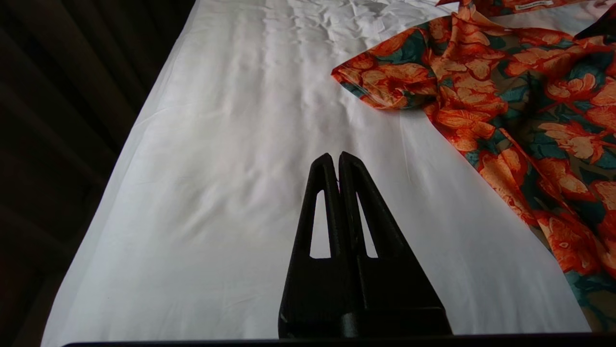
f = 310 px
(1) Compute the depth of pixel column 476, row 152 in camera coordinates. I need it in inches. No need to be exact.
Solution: 14
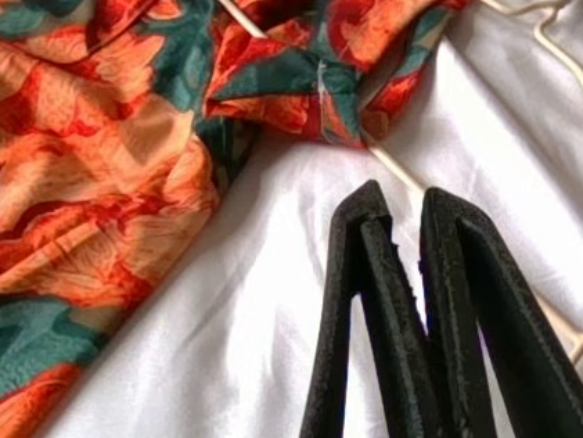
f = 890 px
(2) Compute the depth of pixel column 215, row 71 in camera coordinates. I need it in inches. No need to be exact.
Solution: 16
